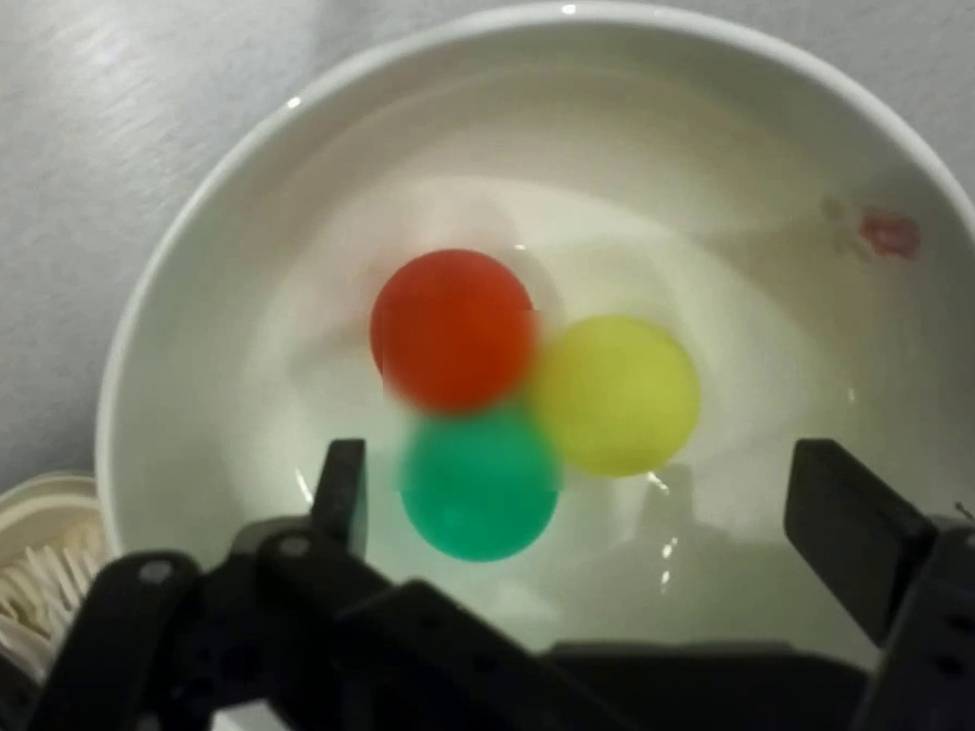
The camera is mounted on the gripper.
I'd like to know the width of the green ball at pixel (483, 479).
4.2 cm
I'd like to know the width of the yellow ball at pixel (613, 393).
4.1 cm
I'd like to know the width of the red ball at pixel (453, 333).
4.1 cm
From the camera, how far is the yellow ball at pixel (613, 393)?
19.7 cm
